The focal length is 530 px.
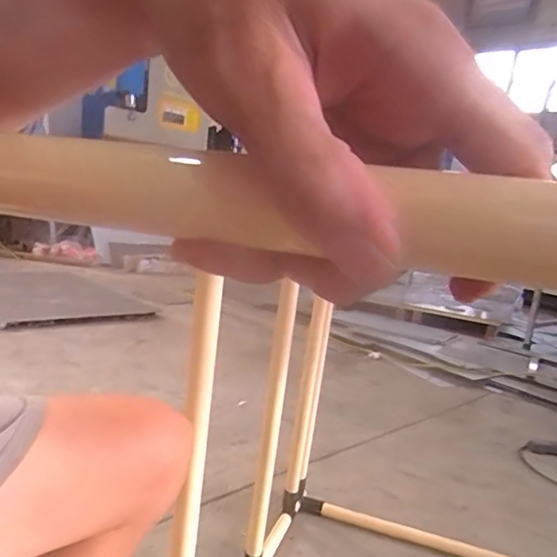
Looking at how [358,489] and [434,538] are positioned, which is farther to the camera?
[358,489]

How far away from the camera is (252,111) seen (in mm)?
128

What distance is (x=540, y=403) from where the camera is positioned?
219.3cm

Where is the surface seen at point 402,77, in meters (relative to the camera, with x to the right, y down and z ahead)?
(0.030, -0.049, 0.135)

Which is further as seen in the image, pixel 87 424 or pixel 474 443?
pixel 474 443

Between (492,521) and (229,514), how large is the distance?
0.629 m

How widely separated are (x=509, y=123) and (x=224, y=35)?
0.245 ft

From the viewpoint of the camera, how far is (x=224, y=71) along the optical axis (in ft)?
0.427

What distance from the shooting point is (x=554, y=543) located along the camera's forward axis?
121.1cm

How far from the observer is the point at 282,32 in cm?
13.2

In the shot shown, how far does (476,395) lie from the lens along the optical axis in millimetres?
2160

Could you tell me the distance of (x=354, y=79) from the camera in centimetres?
13.9

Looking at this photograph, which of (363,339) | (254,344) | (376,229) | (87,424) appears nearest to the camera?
(376,229)

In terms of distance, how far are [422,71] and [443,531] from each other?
124.4 cm

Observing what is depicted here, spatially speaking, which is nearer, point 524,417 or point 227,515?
point 227,515

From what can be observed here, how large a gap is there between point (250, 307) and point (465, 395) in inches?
40.10

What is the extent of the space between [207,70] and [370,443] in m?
1.567

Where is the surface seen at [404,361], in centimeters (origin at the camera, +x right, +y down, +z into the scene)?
(61.3, 40.8, 255.9)

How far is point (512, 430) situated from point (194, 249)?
76.74 inches

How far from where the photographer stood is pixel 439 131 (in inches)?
5.78

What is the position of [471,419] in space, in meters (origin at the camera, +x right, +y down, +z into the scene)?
(0.696, 0.508, 1.870)

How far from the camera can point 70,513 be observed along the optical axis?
0.421 meters

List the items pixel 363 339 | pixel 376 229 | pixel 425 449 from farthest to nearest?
1. pixel 363 339
2. pixel 425 449
3. pixel 376 229
